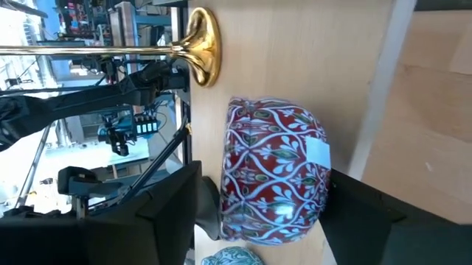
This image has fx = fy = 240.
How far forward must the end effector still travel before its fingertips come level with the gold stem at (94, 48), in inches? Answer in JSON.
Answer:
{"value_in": 3.3}
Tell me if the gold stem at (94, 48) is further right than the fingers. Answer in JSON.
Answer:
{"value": false}
